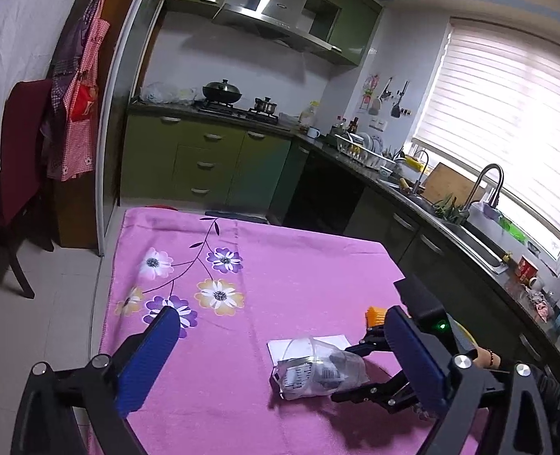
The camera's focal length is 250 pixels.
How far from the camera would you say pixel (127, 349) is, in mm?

around 75 millimeters

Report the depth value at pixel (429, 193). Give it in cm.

around 139.3 centimeters

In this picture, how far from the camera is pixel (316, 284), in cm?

around 45.8 centimeters

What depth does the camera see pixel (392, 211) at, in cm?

around 112.1 centimeters

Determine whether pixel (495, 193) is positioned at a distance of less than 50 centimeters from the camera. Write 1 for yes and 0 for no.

0

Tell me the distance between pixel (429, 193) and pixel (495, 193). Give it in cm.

around 45.4 centimeters

